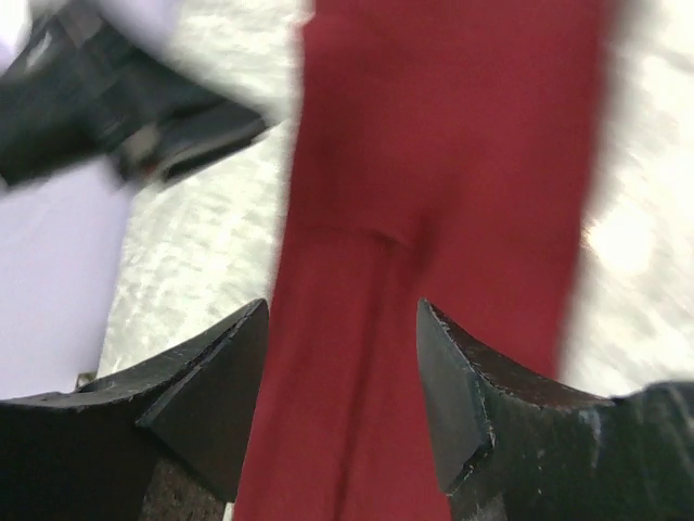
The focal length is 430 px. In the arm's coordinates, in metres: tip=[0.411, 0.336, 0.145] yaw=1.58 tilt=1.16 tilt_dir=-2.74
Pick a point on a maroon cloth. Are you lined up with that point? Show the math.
Maroon cloth: pixel (445, 156)
Where the gripper would land, going straight down: (490, 313)
Error right in the image ~ -0.024 m
Error up in the image ~ 0.097 m
Image right, in the arm's axes = (cos(yaw), sin(yaw)) = (cos(1.58), sin(1.58)) = (-0.009, 1.000)
Image up, in the arm's axes = (-sin(yaw), cos(yaw)) = (-1.000, -0.009)
Move = error right * image right + error up * image up = -0.024 * (-0.009, 1.000) + 0.097 * (-1.000, -0.009) = (-0.097, -0.025) m
Goal = tip + move = (0.411, 0.336) + (-0.097, -0.025) = (0.314, 0.311) m
Distance to move = sqrt((-0.097)**2 + (-0.025)**2) = 0.100 m
Lined up (within 0.02 m)? 0.100 >= 0.02, so no
